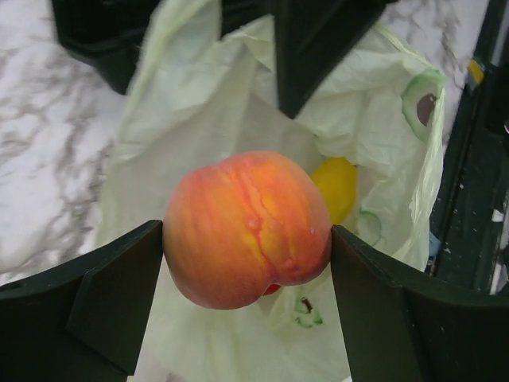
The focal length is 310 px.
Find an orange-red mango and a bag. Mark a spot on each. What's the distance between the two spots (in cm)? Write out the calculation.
Orange-red mango: at (246, 227), depth ≈ 11.8 cm
Bag: at (215, 103), depth ≈ 19.1 cm
Offset in the image plane ≈ 7.1 cm
Depth offset = 19.1 − 11.8 = 7.3 cm
Distance = √(offset in the image plane² + depth offset²) = √(7.1² + 7.3²) = 10.2 cm
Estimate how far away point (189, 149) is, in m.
0.21
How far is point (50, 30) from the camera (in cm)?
47.0
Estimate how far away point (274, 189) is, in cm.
12.7
